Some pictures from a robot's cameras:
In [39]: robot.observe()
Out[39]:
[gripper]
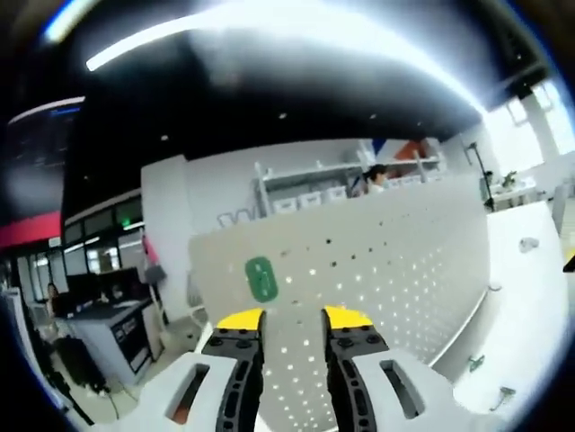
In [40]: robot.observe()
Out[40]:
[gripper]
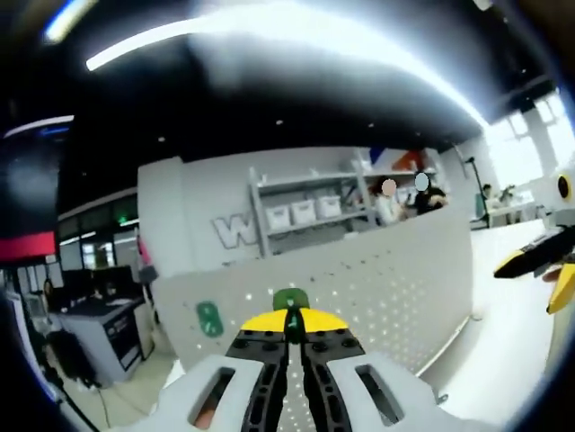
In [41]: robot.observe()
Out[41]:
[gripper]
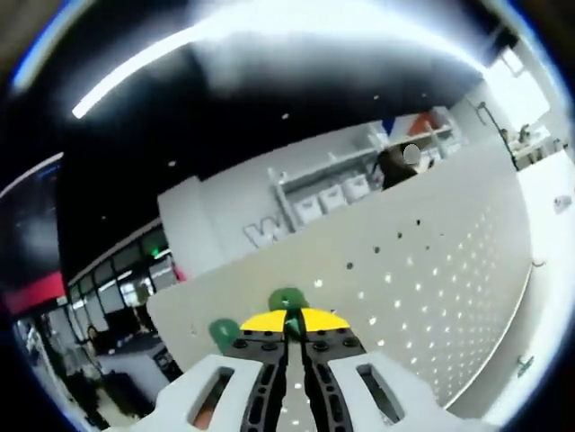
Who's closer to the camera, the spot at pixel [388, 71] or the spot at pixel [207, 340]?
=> the spot at pixel [207, 340]
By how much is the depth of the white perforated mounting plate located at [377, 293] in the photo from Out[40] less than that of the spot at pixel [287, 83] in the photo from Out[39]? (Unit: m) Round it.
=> 1.5m
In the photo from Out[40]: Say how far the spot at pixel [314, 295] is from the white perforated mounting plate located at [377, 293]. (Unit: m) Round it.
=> 0.1m
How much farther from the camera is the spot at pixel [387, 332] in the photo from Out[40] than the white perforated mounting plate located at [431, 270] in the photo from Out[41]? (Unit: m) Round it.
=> 0.1m
